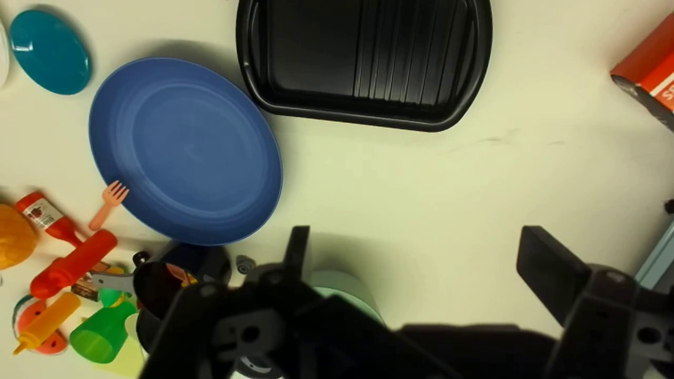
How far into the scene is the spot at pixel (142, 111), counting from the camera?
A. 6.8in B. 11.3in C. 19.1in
C

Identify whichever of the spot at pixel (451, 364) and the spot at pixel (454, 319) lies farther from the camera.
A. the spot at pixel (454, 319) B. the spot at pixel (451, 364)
A

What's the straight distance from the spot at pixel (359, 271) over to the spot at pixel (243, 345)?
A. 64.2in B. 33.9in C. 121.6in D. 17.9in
D

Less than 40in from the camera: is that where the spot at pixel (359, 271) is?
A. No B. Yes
B

